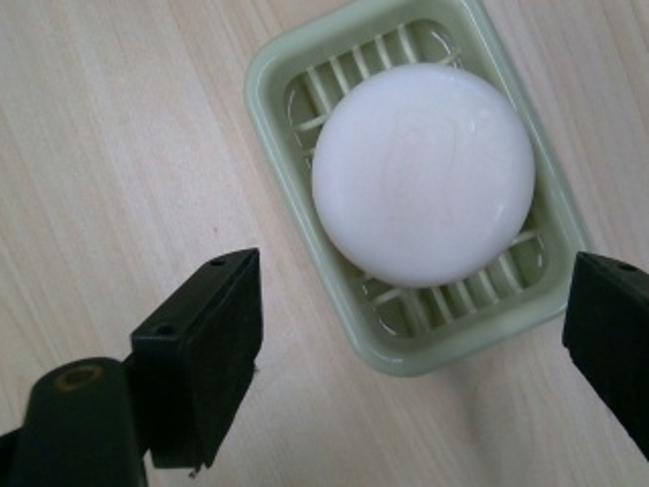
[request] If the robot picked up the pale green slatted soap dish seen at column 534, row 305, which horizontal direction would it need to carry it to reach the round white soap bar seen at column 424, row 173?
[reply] left
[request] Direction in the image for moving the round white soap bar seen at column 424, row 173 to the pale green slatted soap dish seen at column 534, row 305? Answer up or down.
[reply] down
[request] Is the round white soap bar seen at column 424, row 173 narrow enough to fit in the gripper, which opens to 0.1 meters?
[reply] yep
